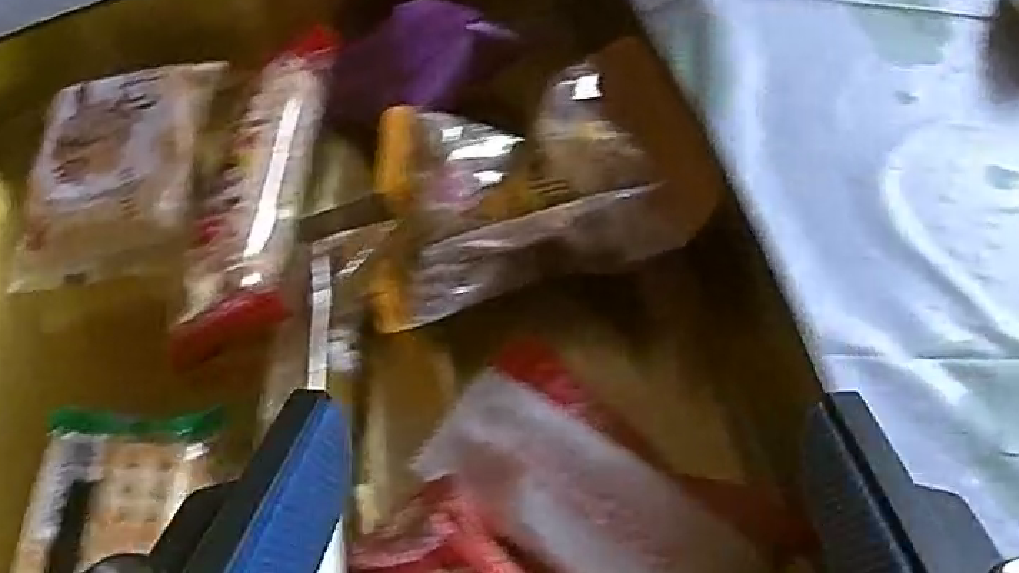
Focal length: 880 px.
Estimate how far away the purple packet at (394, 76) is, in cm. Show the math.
Physical span ≈ 5.8 cm
Endpoints: (337, 120), (479, 13)
Apparent span = sqrt((479 - 337)^2 + (120 - 13)^2) = 178 px
Depth = focal length * physical span / apparent span = 880 * 5.8 / 178 = 28.7 cm
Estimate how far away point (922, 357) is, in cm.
22.3
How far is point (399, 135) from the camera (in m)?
0.250
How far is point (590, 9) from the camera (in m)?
0.286
